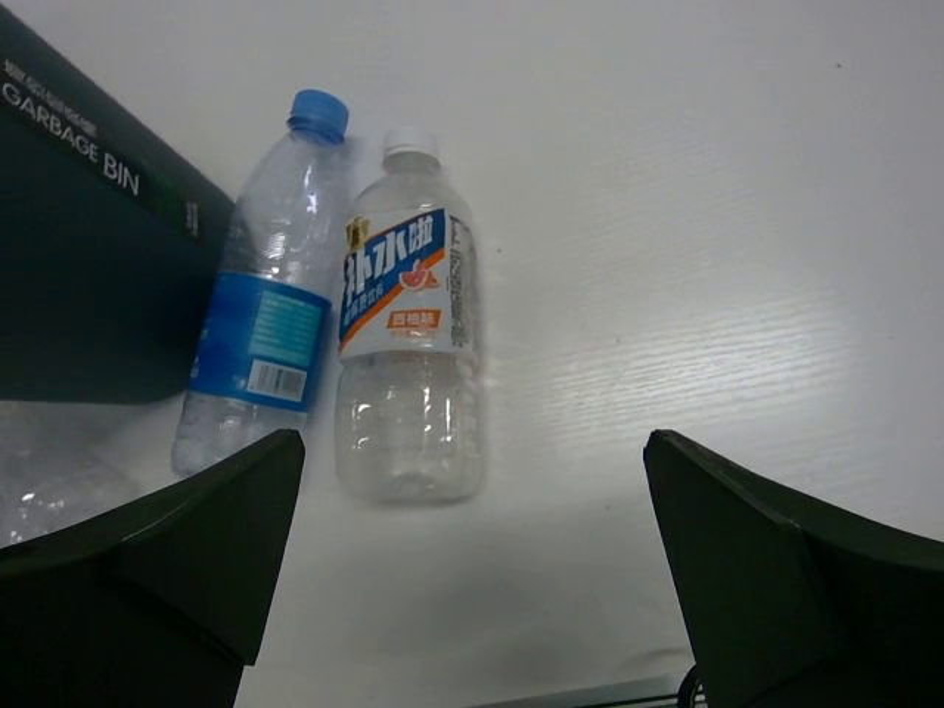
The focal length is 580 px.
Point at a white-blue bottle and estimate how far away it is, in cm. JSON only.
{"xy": [254, 376], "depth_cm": 28.8}
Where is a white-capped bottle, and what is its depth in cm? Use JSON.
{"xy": [407, 401], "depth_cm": 27.3}
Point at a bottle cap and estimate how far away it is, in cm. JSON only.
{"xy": [319, 117], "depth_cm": 32.4}
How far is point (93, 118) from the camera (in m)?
0.239
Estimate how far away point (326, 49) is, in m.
0.384
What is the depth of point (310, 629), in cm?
32.0
